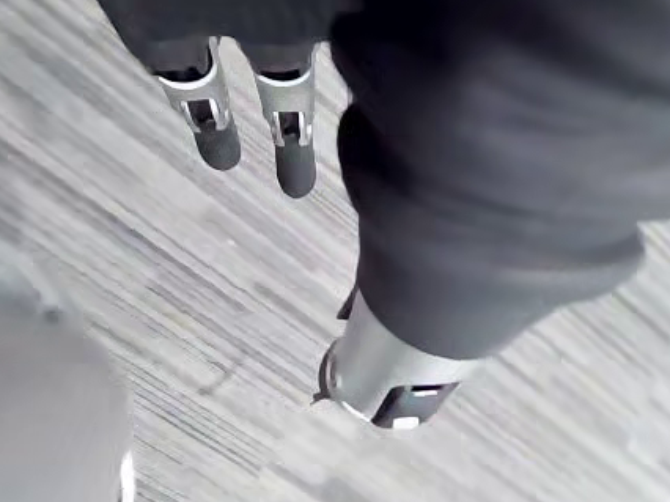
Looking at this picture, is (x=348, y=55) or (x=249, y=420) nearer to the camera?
(x=348, y=55)

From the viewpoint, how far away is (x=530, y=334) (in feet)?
2.188

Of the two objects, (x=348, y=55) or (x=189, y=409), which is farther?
(x=189, y=409)

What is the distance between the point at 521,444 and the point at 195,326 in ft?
1.526

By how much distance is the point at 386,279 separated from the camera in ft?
0.293

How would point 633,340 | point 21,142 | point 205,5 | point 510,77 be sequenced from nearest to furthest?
point 510,77, point 205,5, point 21,142, point 633,340

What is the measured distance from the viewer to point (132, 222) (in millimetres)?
528

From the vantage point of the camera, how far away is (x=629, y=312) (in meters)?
0.715

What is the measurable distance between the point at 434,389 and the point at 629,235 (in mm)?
62

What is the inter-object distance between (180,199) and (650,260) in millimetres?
700

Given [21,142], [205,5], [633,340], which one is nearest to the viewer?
[205,5]

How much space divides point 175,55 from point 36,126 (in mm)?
476

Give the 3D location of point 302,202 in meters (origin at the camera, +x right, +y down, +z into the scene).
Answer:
(-0.039, -0.059, 0.589)

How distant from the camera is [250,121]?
1.889 ft

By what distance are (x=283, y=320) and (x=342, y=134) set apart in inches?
19.57

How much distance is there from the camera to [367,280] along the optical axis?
0.316 feet

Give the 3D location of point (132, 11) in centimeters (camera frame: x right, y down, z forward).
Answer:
(-3.9, -4.6, 9.4)

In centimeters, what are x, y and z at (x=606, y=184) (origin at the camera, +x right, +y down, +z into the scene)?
(3.7, -0.9, 6.3)

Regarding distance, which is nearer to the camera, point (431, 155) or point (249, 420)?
point (431, 155)

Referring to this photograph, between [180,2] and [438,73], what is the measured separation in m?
0.057

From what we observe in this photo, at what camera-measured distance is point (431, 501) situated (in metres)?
0.599

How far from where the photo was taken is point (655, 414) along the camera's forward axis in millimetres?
721

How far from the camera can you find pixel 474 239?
0.074m
